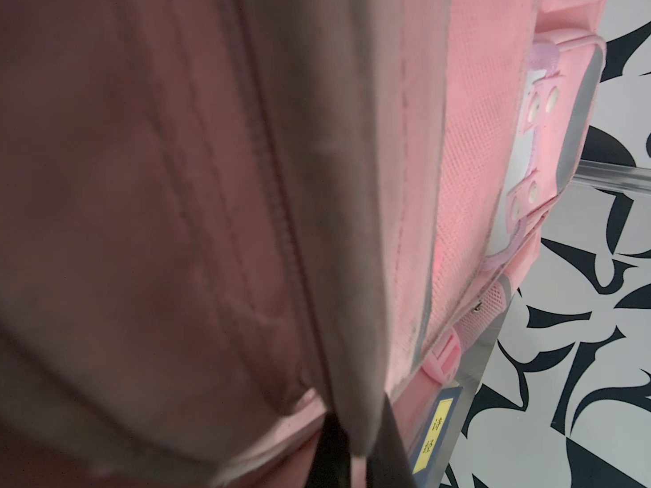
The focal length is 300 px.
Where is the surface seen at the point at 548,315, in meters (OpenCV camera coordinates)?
(0.460, 0.137, 0.574)

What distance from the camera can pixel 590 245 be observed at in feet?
1.81

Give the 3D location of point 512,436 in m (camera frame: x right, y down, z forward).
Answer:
(0.378, 0.363, 0.571)

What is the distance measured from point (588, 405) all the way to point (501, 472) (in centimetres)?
21.1

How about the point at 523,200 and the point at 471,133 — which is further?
the point at 523,200

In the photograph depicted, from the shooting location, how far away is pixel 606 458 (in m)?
0.48

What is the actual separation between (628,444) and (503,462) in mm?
214

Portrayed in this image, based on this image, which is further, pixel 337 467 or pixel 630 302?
pixel 630 302

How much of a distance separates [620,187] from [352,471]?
29.97 inches

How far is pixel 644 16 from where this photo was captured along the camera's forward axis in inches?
11.63

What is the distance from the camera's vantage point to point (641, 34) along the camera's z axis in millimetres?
312

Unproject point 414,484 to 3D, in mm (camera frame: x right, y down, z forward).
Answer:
(18, 46, 60)

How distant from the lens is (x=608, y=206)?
1.796 feet

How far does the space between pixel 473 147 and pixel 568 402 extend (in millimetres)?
667

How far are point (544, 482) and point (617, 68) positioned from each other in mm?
662

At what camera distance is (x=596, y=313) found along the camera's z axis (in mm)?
526

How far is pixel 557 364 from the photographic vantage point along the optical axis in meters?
0.55

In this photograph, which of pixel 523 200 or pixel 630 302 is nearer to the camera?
pixel 523 200

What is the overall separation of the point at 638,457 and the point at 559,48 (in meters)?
0.67

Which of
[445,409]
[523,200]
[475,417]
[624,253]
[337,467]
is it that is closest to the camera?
[337,467]

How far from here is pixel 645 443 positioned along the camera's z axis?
45.2cm

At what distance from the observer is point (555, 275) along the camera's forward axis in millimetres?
580

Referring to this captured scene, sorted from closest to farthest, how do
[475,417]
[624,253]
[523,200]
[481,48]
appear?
[481,48], [523,200], [624,253], [475,417]
